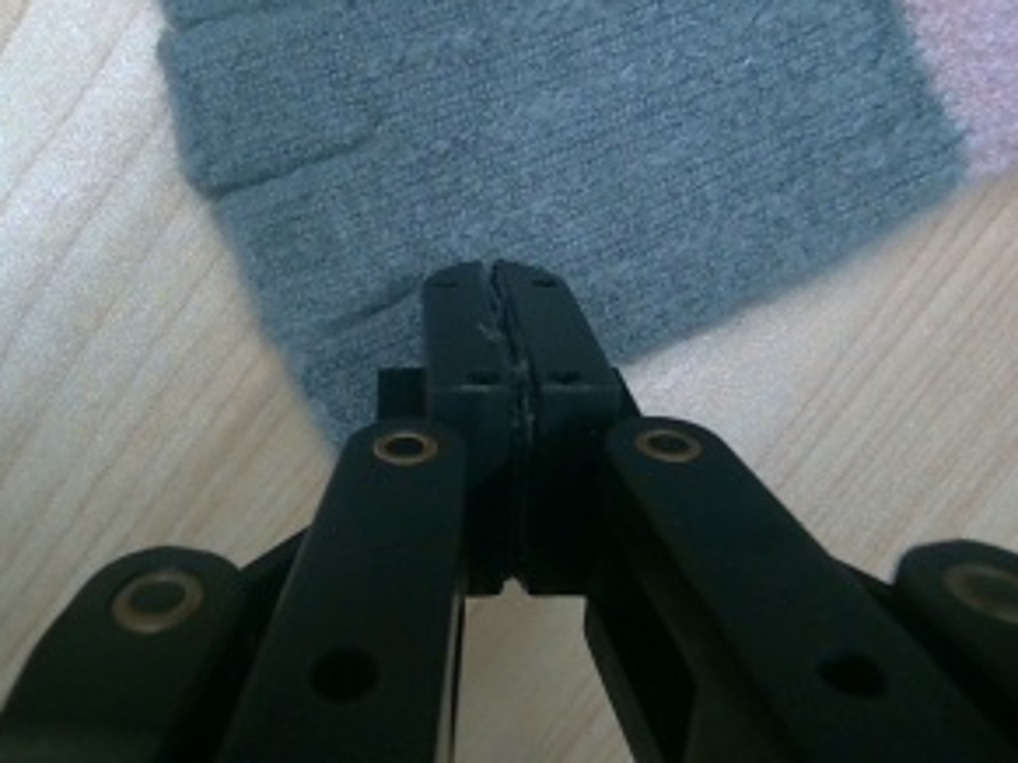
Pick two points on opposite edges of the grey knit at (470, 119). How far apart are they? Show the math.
Physical size: about 11.0 cm
Edge pixels: (203, 194), (894, 3)
Size in pixels = sqrt((894 - 203)^2 + (194 - 3)^2) = 717 px
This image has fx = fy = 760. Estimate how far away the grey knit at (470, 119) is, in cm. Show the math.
Depth = focal length * physical size / size in pixels = 760 * 11.0 / 717 = 11.7 cm
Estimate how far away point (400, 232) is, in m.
0.113
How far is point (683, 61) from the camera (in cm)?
11.5
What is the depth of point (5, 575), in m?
0.111
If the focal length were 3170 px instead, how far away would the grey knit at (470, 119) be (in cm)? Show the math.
Depth = focal length * physical size / size in pixels = 3170 * 11.0 / 717 = 48.6 cm
